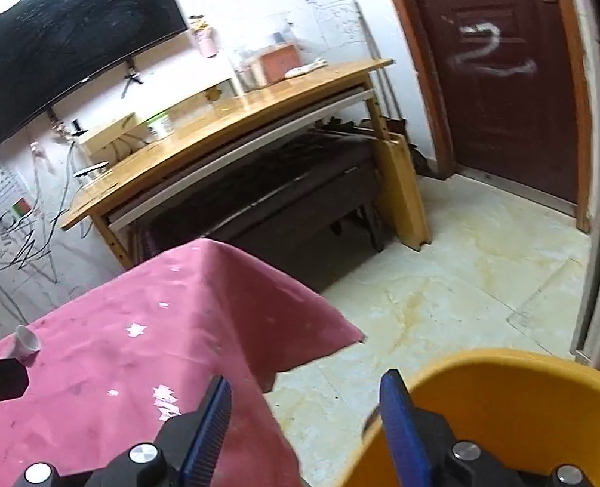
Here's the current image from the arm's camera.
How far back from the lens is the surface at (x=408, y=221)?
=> About 1.40 metres.
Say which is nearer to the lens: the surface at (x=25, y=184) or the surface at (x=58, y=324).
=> The surface at (x=58, y=324).
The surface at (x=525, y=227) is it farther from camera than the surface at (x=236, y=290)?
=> Yes.
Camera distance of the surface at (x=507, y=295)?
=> About 1.08 metres.
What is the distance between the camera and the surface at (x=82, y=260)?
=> About 1.50 metres.
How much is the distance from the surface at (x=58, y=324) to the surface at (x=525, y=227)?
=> About 1.56 metres.
